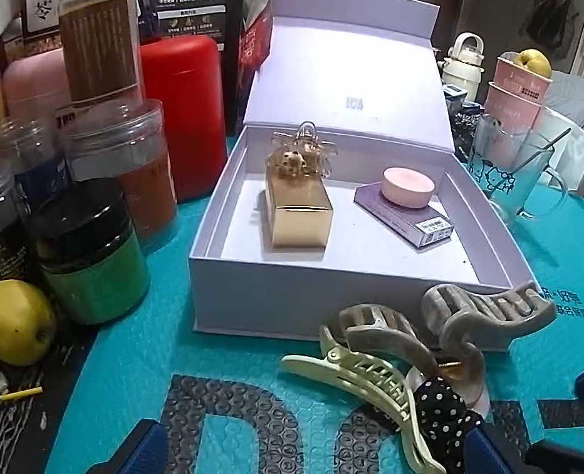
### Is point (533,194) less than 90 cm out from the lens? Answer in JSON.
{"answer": true}

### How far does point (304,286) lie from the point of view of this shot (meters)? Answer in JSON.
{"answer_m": 0.212}

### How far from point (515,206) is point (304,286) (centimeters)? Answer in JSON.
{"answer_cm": 28.0}

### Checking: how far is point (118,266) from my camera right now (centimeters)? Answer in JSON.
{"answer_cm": 22.4}

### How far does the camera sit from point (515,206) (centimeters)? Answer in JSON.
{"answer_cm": 36.0}

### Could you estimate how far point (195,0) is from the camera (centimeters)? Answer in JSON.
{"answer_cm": 37.1}

